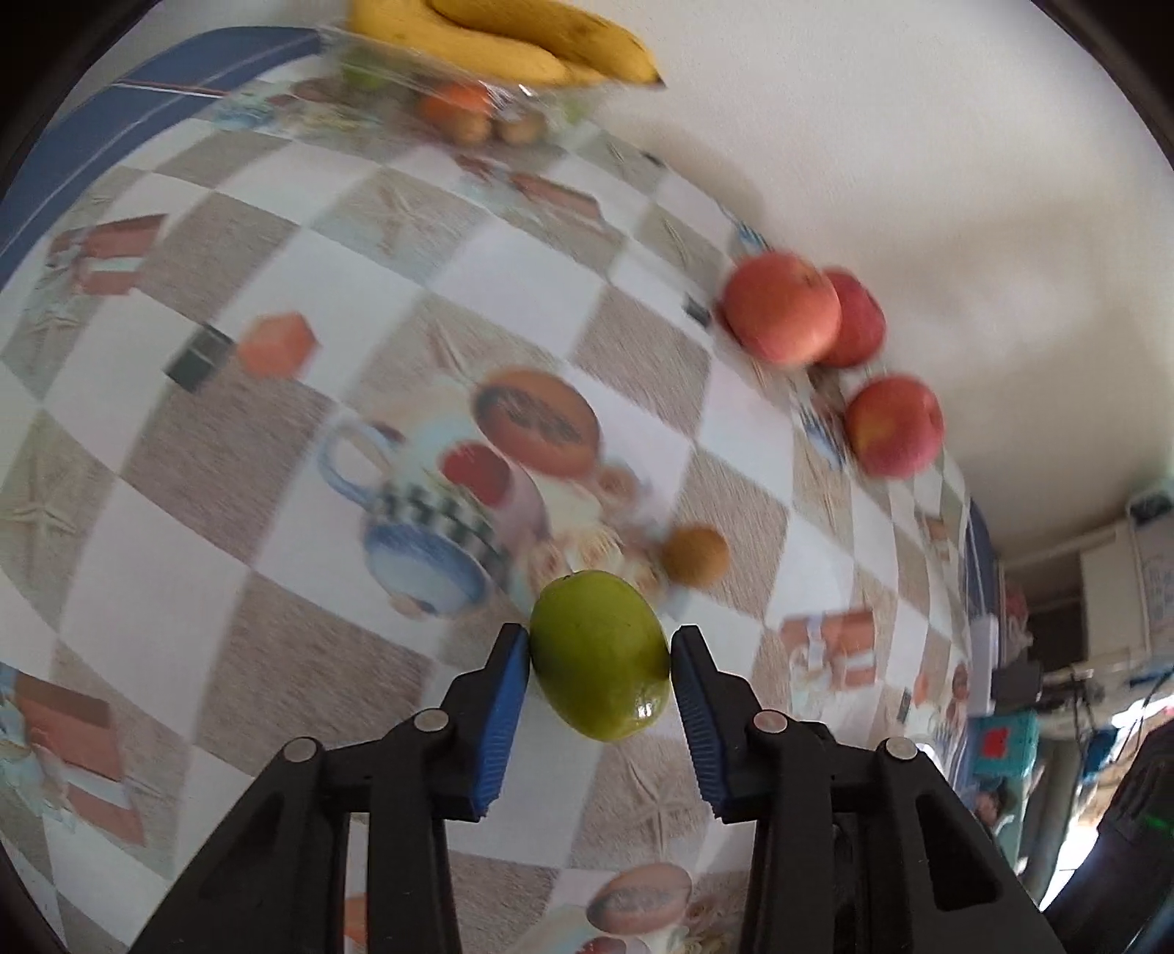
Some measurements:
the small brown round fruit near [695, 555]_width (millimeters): 26
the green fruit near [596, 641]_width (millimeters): 35
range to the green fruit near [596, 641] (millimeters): 107
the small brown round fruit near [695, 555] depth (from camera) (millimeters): 160
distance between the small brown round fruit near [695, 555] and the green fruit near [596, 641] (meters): 0.07
